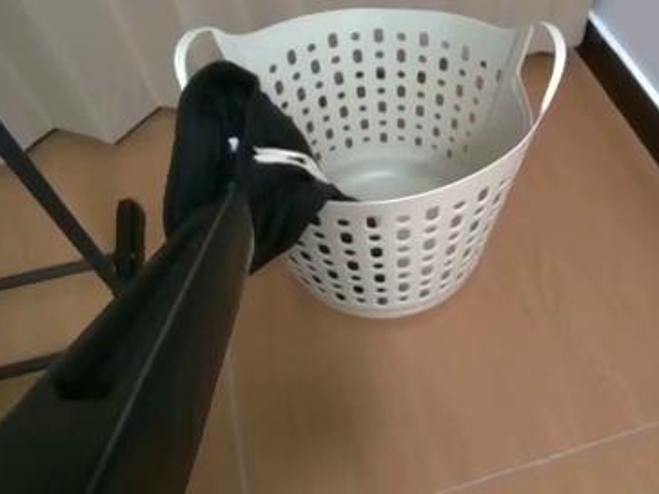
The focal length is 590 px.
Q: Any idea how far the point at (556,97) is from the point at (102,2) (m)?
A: The segment joining the point at (556,97) and the point at (102,2) has a length of 0.85 metres.
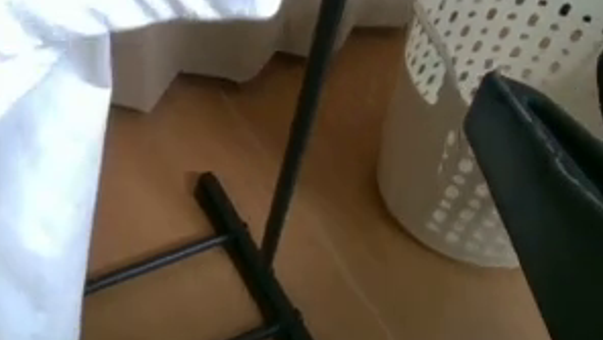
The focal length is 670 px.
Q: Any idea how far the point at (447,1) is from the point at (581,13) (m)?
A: The segment joining the point at (447,1) and the point at (581,13) has a length of 0.21 metres.
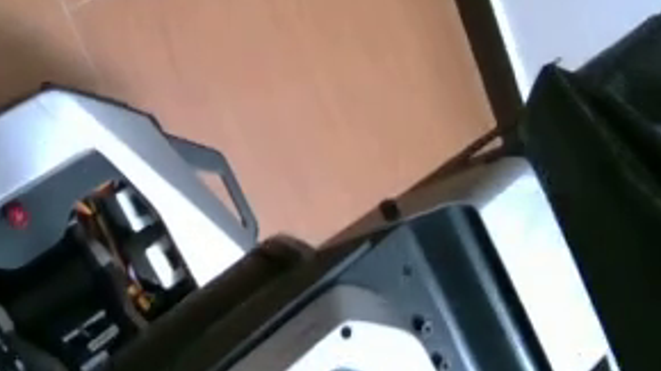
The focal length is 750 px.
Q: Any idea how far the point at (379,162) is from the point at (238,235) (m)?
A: The segment joining the point at (379,162) and the point at (238,235) has a length of 0.52 metres.
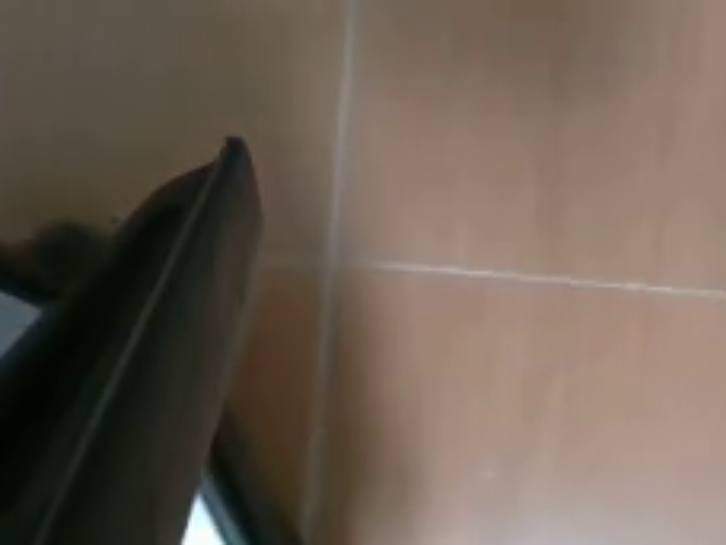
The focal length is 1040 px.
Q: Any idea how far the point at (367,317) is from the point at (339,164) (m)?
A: The segment joining the point at (367,317) and the point at (339,164) has a length of 0.11 metres.
